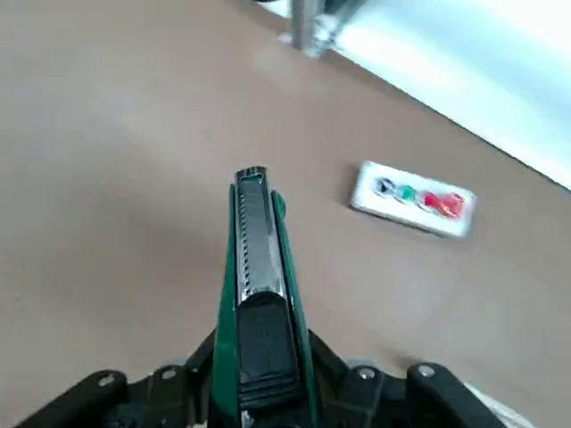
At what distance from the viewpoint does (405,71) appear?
2.015ft

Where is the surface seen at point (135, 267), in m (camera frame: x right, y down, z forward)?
(-0.262, 0.091, 0.596)

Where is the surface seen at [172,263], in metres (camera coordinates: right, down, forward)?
(-0.196, 0.083, 0.594)

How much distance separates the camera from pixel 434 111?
23.86 inches

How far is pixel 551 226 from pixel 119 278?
0.740m

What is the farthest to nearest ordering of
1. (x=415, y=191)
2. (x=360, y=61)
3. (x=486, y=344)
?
(x=360, y=61) → (x=486, y=344) → (x=415, y=191)

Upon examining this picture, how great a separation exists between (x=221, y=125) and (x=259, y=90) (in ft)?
0.305

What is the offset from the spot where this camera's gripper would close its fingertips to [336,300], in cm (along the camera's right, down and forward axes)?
(9.2, 8.8, 42.0)

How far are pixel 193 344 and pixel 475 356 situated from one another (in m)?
0.463

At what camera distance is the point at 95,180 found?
0.617 metres

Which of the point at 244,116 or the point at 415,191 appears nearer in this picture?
the point at 415,191

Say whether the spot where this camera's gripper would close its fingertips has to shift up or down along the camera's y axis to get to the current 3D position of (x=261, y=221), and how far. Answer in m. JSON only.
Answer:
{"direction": "up", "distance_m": 0.052}

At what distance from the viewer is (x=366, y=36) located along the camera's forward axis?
0.619 m

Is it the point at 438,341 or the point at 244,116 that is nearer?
the point at 438,341

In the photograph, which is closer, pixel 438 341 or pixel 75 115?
pixel 438 341

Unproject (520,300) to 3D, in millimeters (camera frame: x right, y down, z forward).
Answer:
(384, 140, 562)

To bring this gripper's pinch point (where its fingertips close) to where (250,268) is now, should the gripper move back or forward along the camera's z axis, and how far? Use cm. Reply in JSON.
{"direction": "back", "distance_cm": 2.9}

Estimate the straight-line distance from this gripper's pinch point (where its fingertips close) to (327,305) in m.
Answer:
0.437

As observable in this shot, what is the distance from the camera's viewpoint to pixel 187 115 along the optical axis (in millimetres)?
624

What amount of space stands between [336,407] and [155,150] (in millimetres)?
613

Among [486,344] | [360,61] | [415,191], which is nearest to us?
[415,191]

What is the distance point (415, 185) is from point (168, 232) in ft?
1.362

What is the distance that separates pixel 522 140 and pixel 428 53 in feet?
0.725

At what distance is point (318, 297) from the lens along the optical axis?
0.577 m

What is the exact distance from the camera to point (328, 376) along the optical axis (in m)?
0.104

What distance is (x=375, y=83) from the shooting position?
2.024 ft

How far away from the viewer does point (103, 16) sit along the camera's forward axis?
2.144 feet
